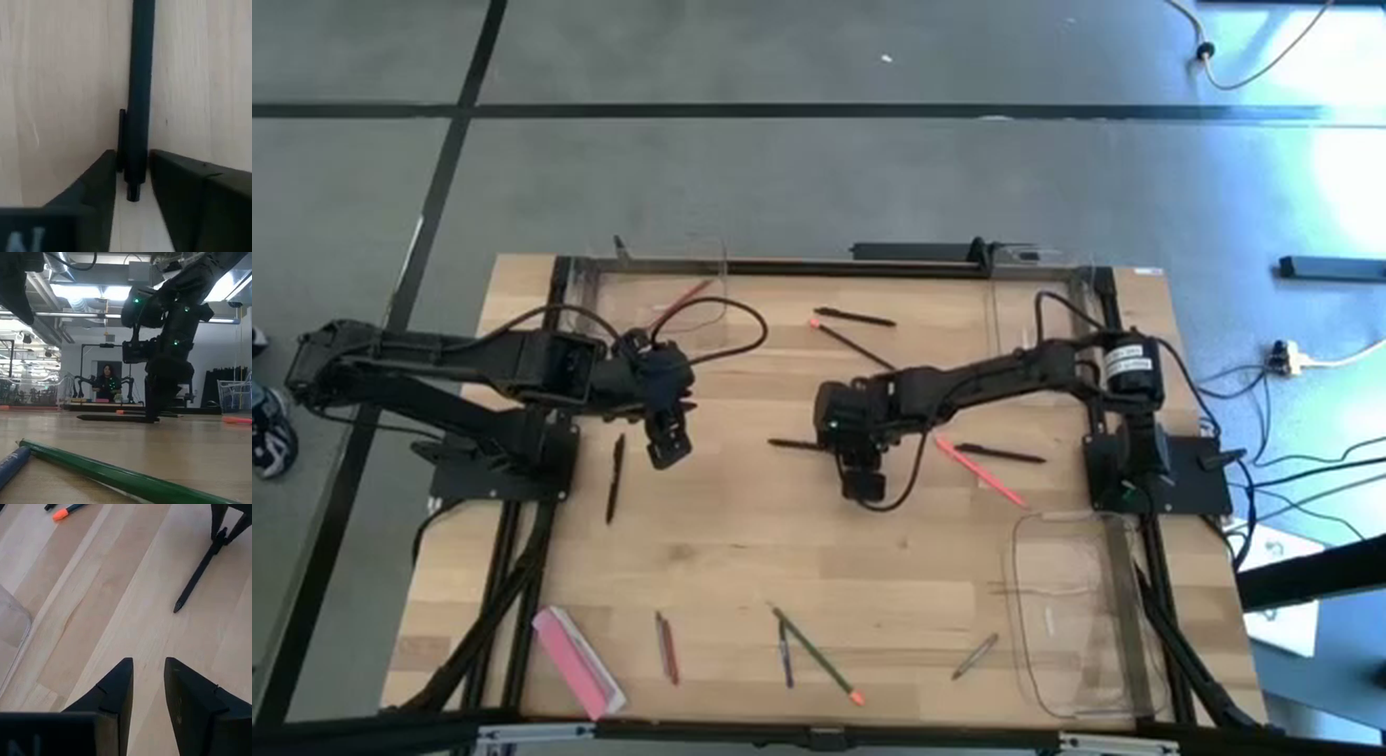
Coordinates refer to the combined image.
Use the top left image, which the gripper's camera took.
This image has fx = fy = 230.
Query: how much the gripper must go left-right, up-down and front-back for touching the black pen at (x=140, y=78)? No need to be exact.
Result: right: 0 cm, up: 4 cm, forward: 1 cm
